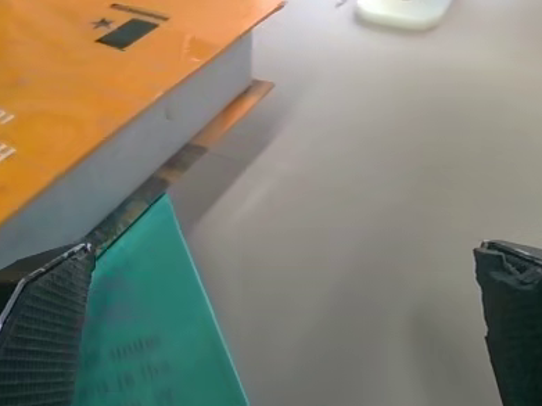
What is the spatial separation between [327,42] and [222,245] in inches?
4.83

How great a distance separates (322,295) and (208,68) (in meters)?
0.073

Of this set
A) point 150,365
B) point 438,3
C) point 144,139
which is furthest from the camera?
point 438,3

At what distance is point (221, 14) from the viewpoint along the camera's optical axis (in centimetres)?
16.9

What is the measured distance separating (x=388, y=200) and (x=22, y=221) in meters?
0.092

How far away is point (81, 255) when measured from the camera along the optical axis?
3.47 inches

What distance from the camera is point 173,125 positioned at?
0.497 feet

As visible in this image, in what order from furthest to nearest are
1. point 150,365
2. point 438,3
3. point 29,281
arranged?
point 438,3
point 150,365
point 29,281

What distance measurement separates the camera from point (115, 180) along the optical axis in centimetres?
13.4

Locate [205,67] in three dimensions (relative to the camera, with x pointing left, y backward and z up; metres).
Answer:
(0.018, -0.152, 0.038)

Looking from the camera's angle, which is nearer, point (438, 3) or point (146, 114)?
point (146, 114)

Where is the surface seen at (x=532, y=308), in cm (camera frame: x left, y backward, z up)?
(-3.8, -8.2, -1.5)

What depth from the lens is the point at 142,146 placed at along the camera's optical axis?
0.458 ft

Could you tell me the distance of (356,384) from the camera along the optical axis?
0.105m

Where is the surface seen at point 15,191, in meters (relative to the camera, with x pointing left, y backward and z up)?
(0.050, -0.104, 0.002)

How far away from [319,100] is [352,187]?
0.044m

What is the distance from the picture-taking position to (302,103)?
0.182 m

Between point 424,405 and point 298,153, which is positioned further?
point 298,153

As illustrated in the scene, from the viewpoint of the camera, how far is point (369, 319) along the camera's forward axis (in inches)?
4.61

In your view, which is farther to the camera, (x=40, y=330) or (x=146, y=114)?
(x=146, y=114)

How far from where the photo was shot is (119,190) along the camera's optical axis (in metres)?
0.138

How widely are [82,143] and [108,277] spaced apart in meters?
0.031

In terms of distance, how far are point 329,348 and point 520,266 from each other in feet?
0.131
